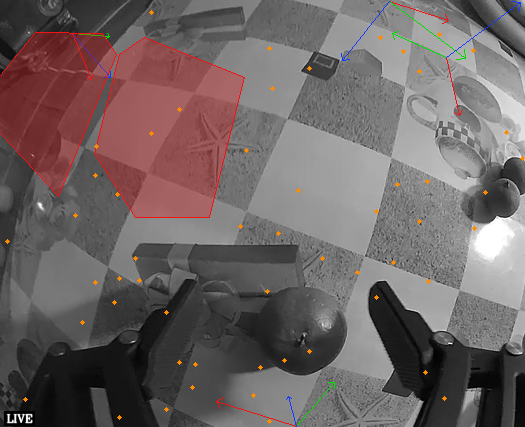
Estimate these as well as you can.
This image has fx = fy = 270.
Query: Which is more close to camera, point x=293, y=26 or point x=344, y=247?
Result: point x=344, y=247
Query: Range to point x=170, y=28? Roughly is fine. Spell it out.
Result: eighteen centimetres
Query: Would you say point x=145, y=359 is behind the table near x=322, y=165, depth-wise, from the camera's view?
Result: no
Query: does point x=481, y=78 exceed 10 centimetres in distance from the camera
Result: yes
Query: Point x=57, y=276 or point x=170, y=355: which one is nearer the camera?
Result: point x=170, y=355
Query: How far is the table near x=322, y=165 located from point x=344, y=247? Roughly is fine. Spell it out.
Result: five centimetres
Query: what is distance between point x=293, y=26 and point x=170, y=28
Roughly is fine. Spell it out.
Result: eleven centimetres
